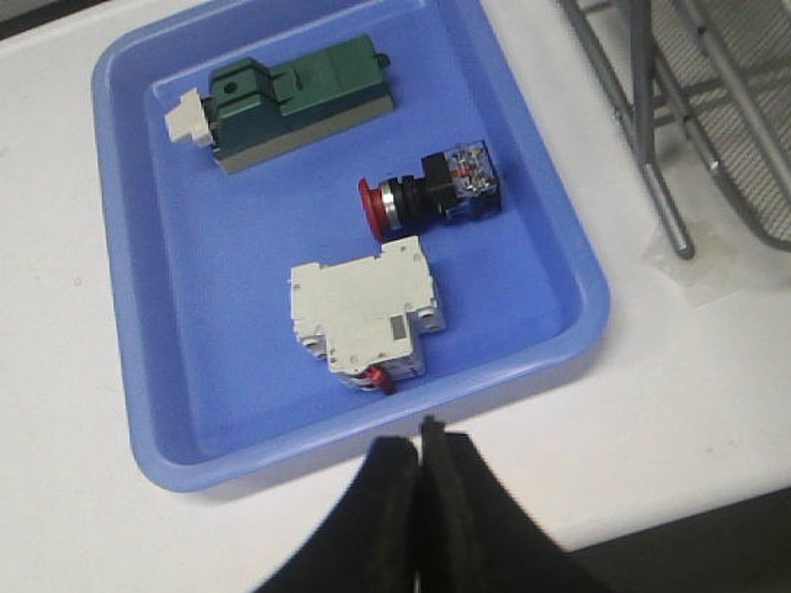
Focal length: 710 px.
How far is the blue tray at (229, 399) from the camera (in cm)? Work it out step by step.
Physical size ≈ 26.3 cm
Edges: (112, 263), (558, 179)
Size in the image = √((558 - 112)² + (263 - 179)²) = 454 px
Distance from the camera = focal length · physical size / size in the image = 710 · 26.3 / 454 = 41.1 cm
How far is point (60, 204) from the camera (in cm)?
49.0
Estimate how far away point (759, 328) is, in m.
0.360
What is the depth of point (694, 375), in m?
0.357
